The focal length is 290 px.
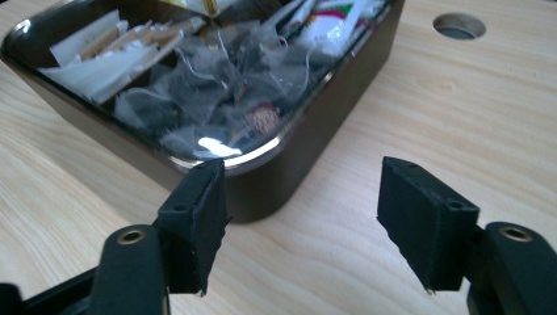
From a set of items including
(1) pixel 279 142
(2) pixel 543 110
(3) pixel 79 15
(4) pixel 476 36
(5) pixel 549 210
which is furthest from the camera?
(4) pixel 476 36

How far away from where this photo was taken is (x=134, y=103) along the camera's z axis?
0.18 meters

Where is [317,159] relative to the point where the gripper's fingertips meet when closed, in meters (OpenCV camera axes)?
(0.020, -0.005, 0.099)

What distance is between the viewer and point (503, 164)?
0.652 feet

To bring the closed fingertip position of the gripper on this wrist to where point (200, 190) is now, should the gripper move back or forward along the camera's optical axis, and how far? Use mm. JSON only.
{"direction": "back", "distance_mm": 34}

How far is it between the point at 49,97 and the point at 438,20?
0.37 m

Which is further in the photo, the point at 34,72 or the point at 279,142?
the point at 34,72

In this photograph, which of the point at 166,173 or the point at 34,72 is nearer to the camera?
the point at 166,173

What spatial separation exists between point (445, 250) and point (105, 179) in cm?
22.5

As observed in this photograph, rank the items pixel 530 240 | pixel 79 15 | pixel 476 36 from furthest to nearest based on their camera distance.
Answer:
pixel 476 36, pixel 79 15, pixel 530 240

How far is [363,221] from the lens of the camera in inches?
7.21

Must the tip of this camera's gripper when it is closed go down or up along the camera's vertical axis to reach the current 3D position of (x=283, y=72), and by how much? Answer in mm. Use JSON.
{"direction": "up", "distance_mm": 62}

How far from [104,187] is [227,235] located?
0.342ft

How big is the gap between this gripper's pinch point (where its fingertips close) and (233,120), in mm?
71

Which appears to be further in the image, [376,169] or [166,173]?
[376,169]

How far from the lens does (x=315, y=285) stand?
16.4 centimetres

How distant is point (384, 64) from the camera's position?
10.46 inches

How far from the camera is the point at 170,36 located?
221mm

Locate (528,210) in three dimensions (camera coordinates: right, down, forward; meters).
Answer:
(0.159, 0.034, 0.180)

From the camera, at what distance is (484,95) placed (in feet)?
0.78

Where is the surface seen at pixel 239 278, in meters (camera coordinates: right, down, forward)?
(-0.023, 0.072, 0.169)

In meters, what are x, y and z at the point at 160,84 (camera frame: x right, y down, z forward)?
(-0.083, -0.051, 0.201)

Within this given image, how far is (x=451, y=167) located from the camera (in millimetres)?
200

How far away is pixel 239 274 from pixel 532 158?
217 mm

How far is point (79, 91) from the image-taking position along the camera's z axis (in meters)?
0.19

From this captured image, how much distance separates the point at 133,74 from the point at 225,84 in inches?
2.76

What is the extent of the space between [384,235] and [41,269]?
217mm
